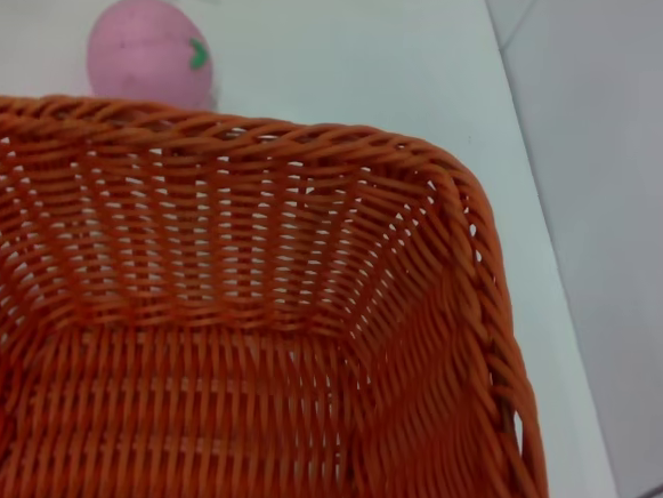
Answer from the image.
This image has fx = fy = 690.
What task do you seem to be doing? Possibly putting something in a basket
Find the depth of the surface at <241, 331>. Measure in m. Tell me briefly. In this image, the depth of the surface at <241, 331> is roughly 0.346 meters.
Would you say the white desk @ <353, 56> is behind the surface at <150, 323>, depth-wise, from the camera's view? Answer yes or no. yes
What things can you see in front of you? A woven basket and a pink rounded object
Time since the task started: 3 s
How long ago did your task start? My task started 3 seconds ago.
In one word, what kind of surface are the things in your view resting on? Table
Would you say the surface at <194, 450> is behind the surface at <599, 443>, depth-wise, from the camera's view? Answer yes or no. no
